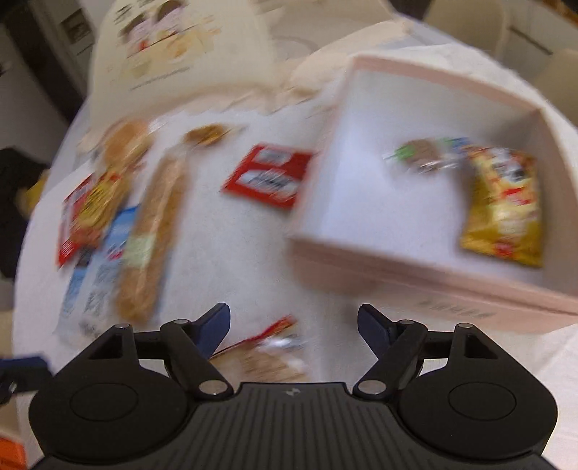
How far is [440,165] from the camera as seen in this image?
7.83 inches

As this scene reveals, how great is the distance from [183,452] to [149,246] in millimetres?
170

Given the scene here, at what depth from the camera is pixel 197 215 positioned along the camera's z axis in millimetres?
224

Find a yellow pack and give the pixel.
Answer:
(506, 206)

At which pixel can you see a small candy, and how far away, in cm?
(423, 156), 20.3 cm

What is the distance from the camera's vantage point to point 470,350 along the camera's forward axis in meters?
0.073

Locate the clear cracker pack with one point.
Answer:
(267, 358)

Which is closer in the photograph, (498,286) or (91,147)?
(498,286)

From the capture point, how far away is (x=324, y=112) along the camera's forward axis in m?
0.262

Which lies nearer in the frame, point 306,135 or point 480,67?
point 306,135

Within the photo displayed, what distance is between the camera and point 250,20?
0.239 m

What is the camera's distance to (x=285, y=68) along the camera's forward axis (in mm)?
276

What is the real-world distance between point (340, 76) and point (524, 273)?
302 millimetres

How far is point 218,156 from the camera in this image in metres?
0.256

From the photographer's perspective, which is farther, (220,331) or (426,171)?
(426,171)

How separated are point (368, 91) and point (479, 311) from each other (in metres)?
0.200

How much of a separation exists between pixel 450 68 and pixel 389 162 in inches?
9.85

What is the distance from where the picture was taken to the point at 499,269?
0.158 meters

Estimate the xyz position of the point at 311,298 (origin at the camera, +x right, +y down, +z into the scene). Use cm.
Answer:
(1.2, 3.5, 17.6)

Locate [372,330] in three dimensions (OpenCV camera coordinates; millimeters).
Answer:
(34, 37, 109)
